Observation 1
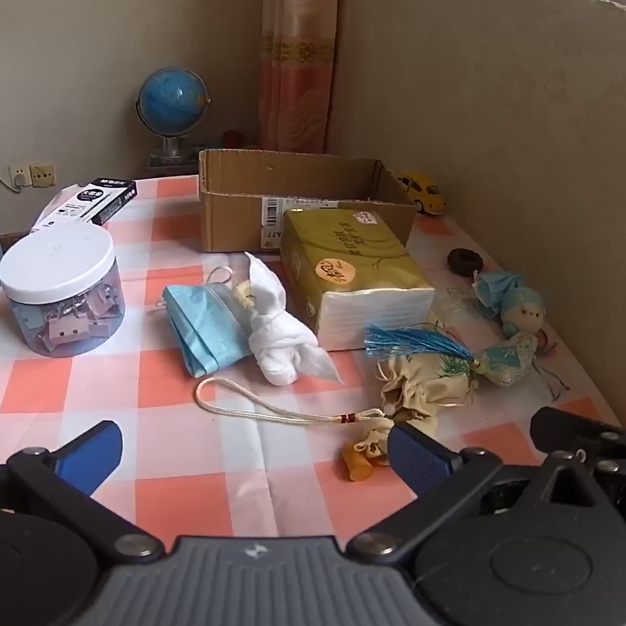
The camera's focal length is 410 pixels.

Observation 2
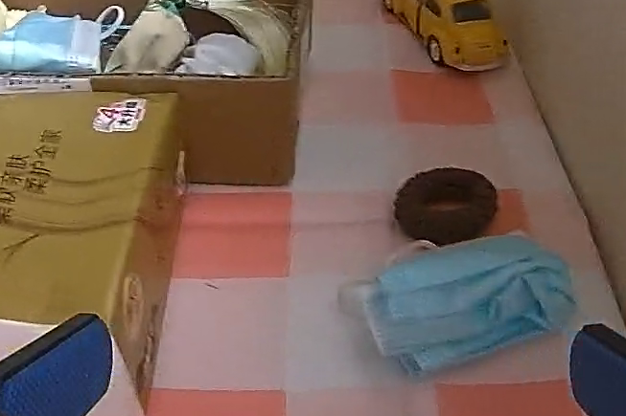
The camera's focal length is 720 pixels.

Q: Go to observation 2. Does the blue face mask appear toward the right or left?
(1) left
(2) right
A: (2)
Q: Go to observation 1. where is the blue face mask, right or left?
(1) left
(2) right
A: (1)
